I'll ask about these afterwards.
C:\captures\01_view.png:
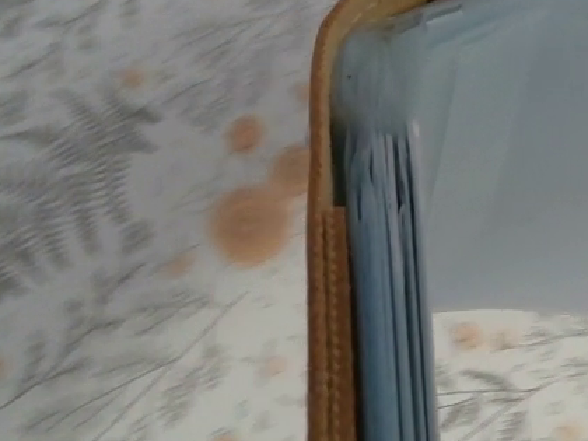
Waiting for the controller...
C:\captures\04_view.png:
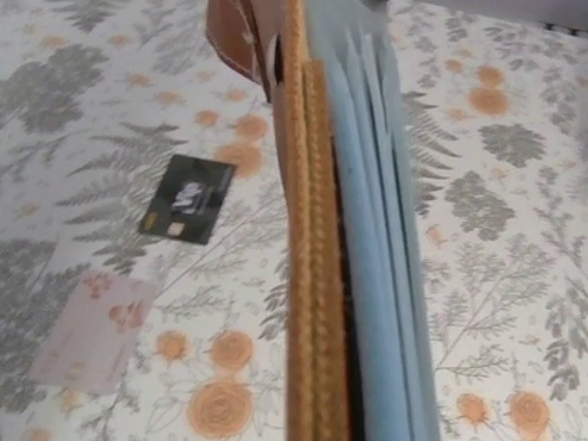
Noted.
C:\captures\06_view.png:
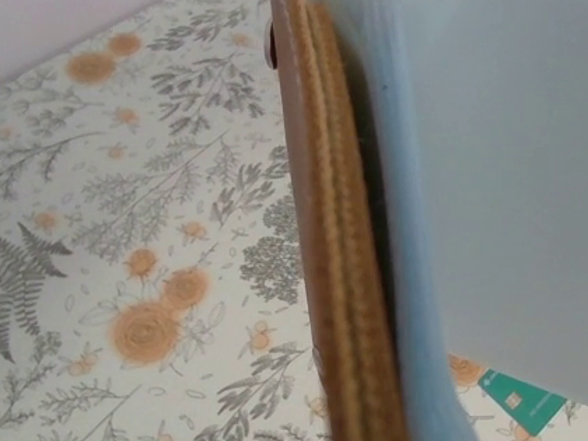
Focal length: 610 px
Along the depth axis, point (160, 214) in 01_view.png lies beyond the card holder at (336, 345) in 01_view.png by 278 millimeters.
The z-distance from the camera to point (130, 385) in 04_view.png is 393 millimeters.
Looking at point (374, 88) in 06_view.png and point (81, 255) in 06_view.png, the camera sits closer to point (374, 88) in 06_view.png.
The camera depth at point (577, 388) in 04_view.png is 392 millimeters.
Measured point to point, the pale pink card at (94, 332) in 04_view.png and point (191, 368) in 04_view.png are 69 millimeters apart.
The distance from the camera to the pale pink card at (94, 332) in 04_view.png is 416 millimeters.
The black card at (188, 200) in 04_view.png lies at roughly 490 millimeters from the camera.
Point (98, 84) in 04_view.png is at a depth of 570 millimeters.
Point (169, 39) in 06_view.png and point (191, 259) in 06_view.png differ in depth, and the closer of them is point (191, 259) in 06_view.png.
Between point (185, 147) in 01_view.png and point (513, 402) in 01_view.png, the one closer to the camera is point (513, 402) in 01_view.png.
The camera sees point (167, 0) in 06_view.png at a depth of 629 millimeters.
